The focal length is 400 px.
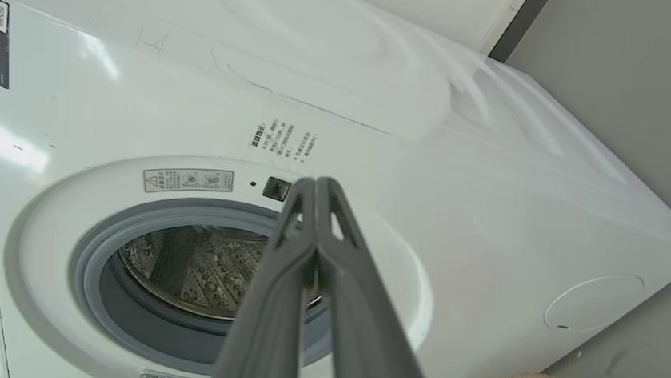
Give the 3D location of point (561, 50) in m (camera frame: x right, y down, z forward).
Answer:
(0.437, -0.268, 0.770)

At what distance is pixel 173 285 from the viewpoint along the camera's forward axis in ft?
2.253

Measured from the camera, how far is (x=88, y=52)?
257 millimetres

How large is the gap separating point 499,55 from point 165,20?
82.4 centimetres

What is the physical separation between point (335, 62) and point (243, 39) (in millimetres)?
101

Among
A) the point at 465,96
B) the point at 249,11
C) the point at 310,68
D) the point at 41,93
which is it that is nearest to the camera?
the point at 41,93

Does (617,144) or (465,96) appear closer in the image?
(465,96)

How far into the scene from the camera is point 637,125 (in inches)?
23.12

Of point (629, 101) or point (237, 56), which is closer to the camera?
point (237, 56)

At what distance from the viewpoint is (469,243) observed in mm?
399

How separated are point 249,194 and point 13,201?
0.215m

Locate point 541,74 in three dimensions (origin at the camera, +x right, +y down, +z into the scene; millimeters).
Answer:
(414, -232, 802)

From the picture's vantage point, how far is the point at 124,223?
15.00 inches

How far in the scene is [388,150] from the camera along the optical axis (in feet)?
1.058

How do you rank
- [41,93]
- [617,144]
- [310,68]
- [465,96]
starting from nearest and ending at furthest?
[41,93]
[310,68]
[465,96]
[617,144]

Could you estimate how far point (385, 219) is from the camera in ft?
1.218

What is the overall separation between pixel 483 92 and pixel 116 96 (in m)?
0.476

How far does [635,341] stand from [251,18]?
0.589m

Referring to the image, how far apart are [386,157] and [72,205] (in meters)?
0.299

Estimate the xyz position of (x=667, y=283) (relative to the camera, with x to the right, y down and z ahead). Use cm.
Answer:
(38.2, 10.8, 46.9)

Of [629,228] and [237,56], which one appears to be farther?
[629,228]

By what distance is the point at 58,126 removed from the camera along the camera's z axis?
0.956ft

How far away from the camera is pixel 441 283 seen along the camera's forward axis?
0.435 meters
